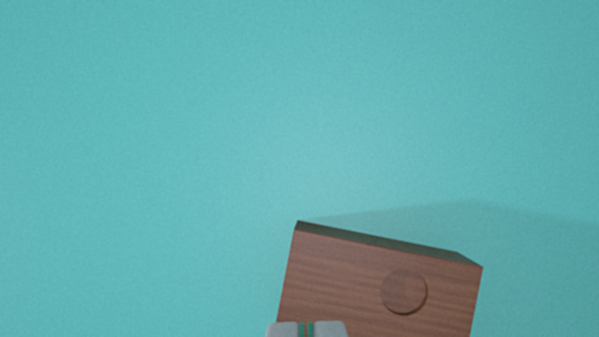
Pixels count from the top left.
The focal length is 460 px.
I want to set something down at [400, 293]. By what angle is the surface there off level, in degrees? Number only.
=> 0
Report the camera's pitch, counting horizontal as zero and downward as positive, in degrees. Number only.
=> 88
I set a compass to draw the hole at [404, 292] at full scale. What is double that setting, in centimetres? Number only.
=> 2
